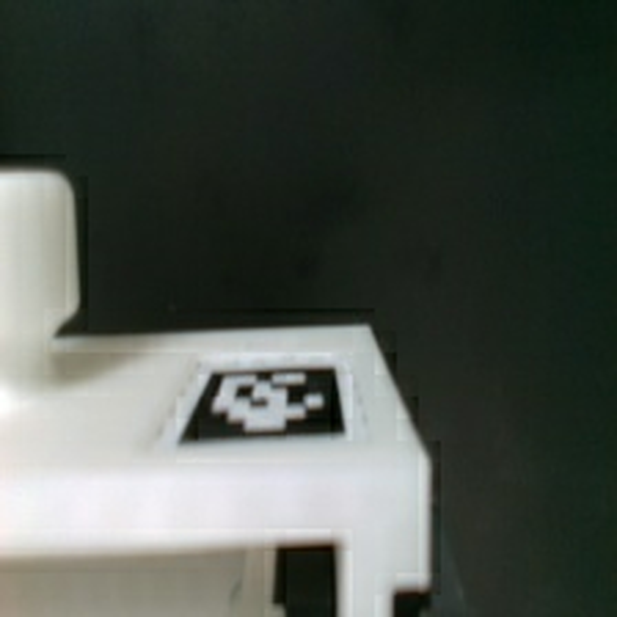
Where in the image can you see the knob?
(28,249)

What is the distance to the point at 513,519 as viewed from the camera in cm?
13.9

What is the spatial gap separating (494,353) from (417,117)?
0.152 ft

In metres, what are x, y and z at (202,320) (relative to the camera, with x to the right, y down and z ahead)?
(-0.033, 0.003, 0.129)

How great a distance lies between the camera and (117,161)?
121 millimetres

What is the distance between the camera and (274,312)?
12.8 cm

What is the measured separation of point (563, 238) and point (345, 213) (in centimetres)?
6.2

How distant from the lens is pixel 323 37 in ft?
0.38

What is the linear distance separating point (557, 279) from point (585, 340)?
0.01 meters

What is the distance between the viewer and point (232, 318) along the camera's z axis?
12.9 centimetres

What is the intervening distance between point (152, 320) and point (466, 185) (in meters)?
0.09

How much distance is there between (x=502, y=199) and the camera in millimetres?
122

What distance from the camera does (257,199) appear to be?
0.12 metres

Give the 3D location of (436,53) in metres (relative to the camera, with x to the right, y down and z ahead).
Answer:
(0.033, -0.037, 0.116)

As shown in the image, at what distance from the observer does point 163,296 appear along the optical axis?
0.419ft
